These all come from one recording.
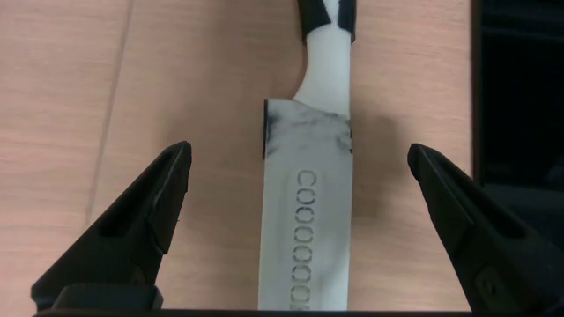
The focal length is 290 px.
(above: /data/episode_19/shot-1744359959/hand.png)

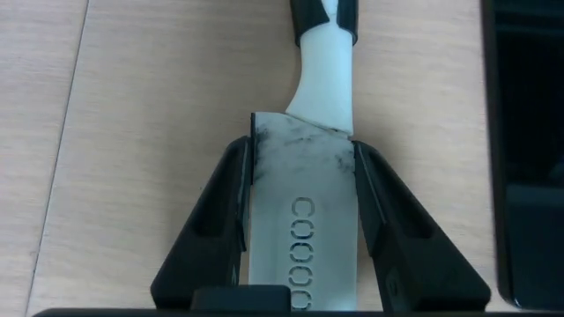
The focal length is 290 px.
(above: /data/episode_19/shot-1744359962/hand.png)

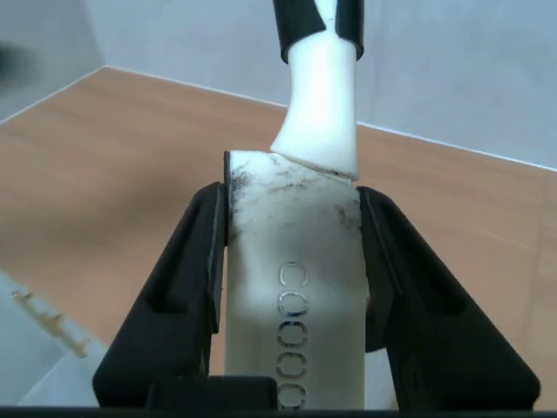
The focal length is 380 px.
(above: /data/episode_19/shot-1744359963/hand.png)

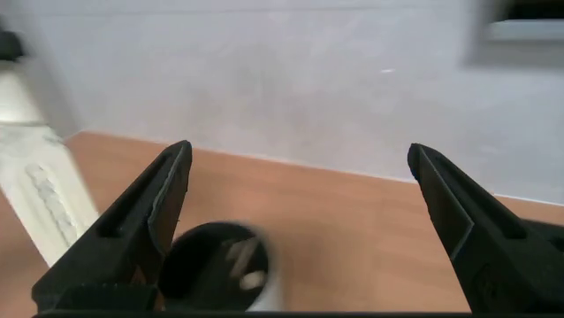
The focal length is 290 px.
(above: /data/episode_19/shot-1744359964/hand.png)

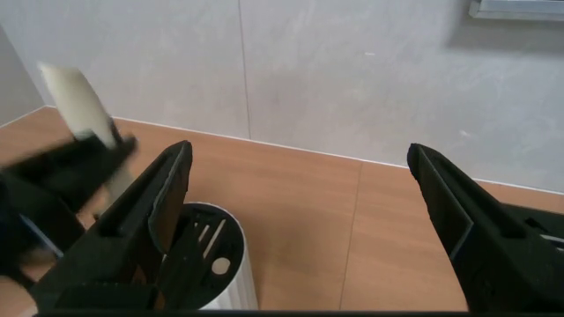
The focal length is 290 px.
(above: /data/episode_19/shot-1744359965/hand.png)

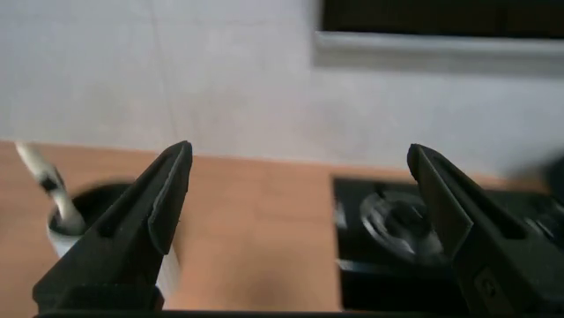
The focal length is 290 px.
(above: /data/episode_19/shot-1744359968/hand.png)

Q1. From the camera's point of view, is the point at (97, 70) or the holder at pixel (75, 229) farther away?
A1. the point at (97, 70)

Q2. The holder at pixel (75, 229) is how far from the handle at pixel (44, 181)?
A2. ~7.7 cm

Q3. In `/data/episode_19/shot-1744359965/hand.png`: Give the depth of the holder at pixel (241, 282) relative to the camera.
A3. ~32.0 cm

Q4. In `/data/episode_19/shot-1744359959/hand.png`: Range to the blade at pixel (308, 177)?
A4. ~15.1 cm

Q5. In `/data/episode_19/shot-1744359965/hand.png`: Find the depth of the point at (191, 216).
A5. ~36.3 cm

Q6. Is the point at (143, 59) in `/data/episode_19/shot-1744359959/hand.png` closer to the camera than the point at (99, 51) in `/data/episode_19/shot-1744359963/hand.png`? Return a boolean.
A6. true

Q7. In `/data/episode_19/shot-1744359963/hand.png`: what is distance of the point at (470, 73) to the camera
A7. ~62.9 cm

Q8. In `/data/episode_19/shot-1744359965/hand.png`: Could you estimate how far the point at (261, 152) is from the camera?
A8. ~81.9 cm

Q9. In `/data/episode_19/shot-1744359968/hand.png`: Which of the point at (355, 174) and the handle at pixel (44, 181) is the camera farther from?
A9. the point at (355, 174)

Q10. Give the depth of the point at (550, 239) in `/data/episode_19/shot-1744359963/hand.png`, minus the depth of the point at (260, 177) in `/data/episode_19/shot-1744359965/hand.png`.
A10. -18.1 cm

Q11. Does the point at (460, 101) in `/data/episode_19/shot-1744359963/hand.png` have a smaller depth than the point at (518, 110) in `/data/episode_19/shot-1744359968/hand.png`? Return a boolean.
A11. true

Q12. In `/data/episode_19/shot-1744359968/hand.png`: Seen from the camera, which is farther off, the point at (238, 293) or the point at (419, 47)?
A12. the point at (419, 47)

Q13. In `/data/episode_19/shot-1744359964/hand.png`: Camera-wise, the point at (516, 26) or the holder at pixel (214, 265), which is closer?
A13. the holder at pixel (214, 265)

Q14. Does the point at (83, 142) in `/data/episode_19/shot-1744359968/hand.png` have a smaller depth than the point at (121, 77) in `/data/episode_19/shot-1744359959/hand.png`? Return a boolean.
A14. false

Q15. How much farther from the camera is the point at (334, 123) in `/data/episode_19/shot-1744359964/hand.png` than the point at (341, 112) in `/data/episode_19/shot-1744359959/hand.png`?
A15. 57.4 cm

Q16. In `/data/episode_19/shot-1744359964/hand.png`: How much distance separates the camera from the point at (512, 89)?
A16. ~57.0 cm

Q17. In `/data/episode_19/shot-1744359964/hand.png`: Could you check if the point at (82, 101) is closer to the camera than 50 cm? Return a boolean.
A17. false

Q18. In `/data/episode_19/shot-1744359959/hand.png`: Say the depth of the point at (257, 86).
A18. ~17.6 cm

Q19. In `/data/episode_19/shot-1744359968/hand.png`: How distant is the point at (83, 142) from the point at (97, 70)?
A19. ~29.2 cm

